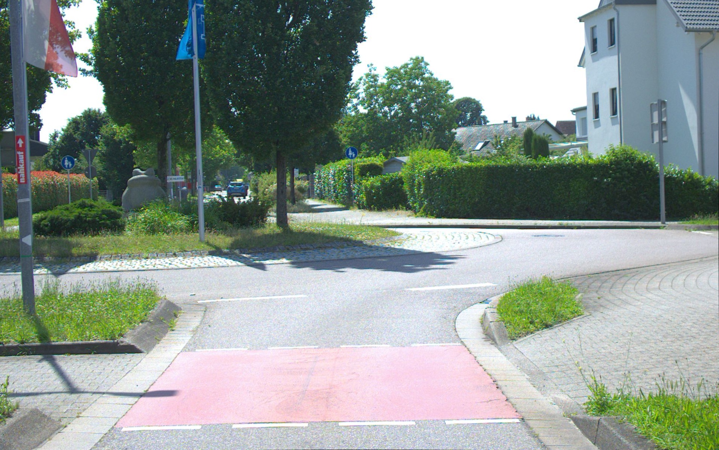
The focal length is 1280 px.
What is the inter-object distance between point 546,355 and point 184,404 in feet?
12.8

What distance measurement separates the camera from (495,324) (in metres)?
14.5

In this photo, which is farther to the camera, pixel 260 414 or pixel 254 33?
pixel 254 33

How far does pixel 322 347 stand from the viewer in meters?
12.7

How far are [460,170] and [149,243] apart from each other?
75.7ft

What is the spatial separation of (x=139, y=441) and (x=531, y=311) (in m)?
6.47

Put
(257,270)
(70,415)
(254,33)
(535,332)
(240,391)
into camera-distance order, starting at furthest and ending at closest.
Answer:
(254,33)
(257,270)
(535,332)
(240,391)
(70,415)

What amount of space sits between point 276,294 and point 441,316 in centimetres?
333

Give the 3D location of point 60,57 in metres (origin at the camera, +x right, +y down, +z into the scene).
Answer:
(-6.28, -3.42, 27.11)

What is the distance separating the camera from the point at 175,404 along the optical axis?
939 cm

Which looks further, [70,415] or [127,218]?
[127,218]

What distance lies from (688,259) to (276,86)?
375 inches

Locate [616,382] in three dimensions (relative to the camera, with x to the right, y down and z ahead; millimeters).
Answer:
(2043, 1266, 10085)

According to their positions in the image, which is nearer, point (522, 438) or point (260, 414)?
point (522, 438)

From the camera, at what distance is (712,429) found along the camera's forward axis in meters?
6.86

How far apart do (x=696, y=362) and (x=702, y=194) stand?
110ft

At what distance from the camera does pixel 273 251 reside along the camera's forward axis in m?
25.3

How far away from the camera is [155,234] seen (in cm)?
2727

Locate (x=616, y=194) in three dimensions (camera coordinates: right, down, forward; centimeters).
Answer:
(879, -87, 4348)

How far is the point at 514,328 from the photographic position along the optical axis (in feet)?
43.9

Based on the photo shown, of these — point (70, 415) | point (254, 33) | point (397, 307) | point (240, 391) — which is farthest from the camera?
point (254, 33)

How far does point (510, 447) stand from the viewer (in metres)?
7.67

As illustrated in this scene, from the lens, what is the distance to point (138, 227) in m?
29.3
